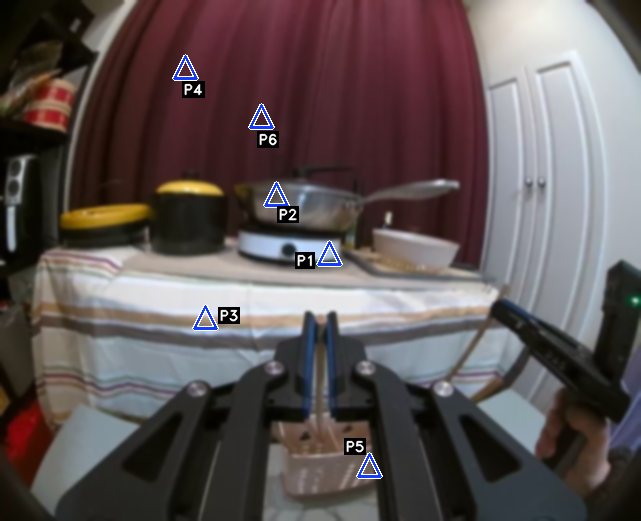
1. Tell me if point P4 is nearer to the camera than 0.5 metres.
no
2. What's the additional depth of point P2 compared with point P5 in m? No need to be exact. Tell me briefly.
Close to 0.24 metres.
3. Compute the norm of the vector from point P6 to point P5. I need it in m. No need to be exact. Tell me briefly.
My estimate is 1.00 metres.
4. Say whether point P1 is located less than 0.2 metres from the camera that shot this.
no
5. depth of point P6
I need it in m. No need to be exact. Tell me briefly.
0.78 metres.
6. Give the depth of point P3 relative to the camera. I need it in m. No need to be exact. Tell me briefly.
Its depth is about 0.37 metres.
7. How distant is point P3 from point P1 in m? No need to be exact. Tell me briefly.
I get 0.30 metres.
